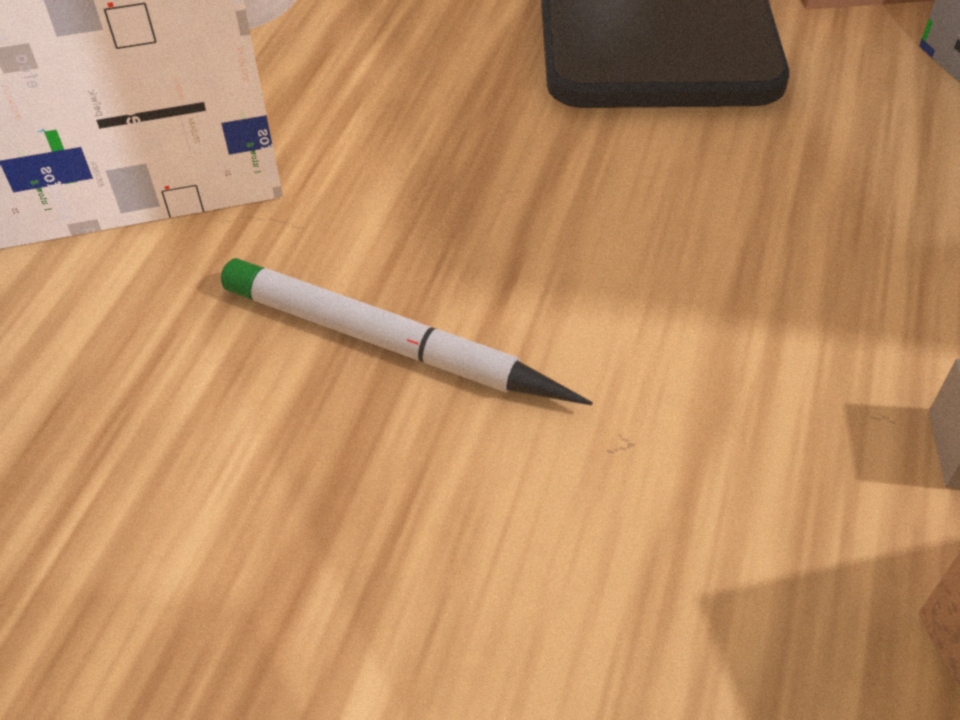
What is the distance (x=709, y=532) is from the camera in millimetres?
219

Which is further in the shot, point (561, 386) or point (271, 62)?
point (271, 62)

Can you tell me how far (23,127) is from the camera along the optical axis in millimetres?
247

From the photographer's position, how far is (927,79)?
31.2 cm

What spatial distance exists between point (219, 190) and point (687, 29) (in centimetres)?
14.3

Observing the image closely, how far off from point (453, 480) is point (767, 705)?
2.97 inches

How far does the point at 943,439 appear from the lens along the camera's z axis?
0.745 feet

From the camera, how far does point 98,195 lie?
0.267m

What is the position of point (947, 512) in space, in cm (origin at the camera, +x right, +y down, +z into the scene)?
(9.6, 3.1, 22.2)

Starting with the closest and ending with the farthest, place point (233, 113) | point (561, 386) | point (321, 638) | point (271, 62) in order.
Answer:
point (321, 638)
point (561, 386)
point (233, 113)
point (271, 62)

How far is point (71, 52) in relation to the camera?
236 millimetres

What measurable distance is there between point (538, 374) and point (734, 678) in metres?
0.075

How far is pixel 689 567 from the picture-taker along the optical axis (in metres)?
0.214

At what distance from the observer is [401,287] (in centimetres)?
26.3

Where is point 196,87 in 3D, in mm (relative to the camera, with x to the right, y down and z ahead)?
(-66, -63, 251)

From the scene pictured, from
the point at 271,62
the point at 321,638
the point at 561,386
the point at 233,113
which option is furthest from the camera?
the point at 271,62

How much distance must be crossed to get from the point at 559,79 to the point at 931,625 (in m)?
0.173

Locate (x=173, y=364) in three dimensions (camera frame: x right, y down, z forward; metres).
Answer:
(-0.070, 0.001, 0.248)

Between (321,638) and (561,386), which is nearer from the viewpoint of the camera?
(321,638)

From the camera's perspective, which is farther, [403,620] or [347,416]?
[347,416]

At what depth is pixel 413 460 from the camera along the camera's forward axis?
0.231 metres

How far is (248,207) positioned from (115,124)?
4.1 cm

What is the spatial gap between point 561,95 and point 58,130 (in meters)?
0.133
